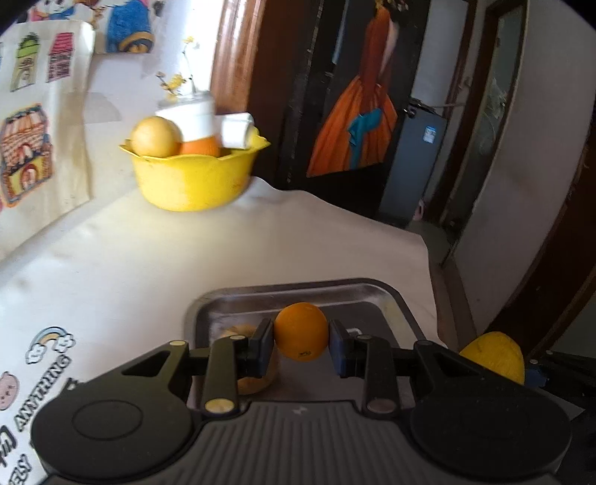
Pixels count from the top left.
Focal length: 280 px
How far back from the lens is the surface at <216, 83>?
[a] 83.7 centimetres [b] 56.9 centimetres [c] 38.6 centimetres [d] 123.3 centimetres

c

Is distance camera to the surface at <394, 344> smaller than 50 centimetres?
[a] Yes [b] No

a

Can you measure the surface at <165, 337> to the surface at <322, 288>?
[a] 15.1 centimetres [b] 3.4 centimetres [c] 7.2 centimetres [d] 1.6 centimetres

a

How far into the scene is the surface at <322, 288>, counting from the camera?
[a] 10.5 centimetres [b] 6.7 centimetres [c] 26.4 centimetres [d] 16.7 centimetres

c

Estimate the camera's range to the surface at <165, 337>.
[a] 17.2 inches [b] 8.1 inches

b

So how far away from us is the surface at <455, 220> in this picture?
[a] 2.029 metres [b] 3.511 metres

a

